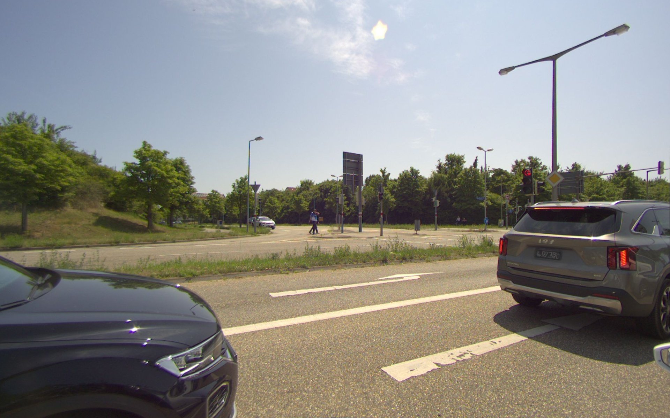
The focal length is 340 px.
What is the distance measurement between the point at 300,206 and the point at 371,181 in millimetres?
16877

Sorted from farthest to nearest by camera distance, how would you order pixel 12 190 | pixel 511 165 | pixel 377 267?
pixel 511 165 > pixel 12 190 > pixel 377 267

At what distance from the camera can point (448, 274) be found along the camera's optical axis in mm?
8244

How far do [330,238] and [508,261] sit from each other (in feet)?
46.1

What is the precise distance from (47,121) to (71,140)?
286cm

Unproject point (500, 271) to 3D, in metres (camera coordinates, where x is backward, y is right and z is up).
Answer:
(-5.22, 2.47, -0.88)

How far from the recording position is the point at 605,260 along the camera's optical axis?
4.13m

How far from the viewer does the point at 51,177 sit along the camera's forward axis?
21.1 metres

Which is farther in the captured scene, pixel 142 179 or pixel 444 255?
pixel 142 179

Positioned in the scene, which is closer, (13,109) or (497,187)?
(13,109)

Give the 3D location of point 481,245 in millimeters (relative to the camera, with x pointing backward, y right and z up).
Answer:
(-12875, 5388, -1207)

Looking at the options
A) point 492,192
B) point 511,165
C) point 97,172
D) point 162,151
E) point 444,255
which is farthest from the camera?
point 511,165

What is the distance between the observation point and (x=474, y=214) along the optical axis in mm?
57674

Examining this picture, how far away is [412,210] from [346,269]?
2207 inches

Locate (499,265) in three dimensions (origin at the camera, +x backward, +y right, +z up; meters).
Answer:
(-5.28, 2.49, -0.80)

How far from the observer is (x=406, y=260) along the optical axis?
1036 centimetres

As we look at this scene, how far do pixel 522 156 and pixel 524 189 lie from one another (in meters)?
59.0

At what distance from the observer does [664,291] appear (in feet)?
14.1

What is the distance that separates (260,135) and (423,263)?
19974 millimetres

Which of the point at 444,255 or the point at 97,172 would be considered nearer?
the point at 444,255

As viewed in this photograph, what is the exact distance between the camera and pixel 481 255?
38.5 feet

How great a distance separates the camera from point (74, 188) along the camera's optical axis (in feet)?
91.5

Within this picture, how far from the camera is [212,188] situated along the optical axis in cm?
5290
